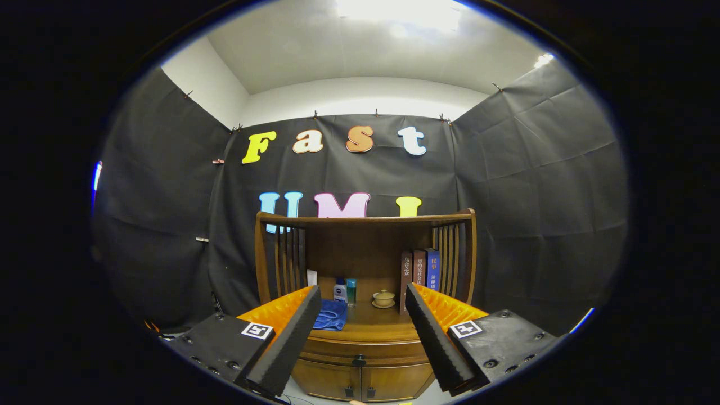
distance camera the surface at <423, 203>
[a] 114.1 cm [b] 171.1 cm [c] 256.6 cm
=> [a] 114.1 cm
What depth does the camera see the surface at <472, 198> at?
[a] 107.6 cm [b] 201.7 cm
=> [a] 107.6 cm
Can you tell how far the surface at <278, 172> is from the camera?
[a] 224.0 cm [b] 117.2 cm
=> [b] 117.2 cm
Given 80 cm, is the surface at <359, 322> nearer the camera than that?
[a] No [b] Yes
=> [b] Yes
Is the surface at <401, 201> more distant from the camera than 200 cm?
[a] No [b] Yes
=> [a] No
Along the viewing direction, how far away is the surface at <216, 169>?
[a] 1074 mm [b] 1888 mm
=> [a] 1074 mm
